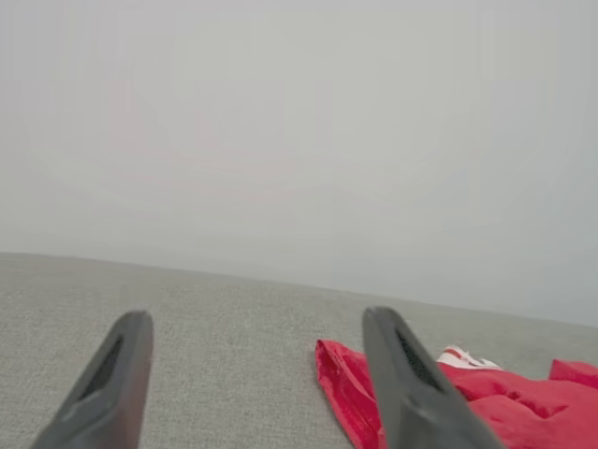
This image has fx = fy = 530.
Which one is less deep in the scene, pixel [481, 191] or pixel [8, 121]? -> Pixel [8, 121]
I want the one farther from the camera, pixel [320, 374] or pixel [572, 320]. -> Pixel [572, 320]
Straight-line distance, pixel [497, 336] to pixel [320, 374]? I need it in centimeters. -> 17.0 cm
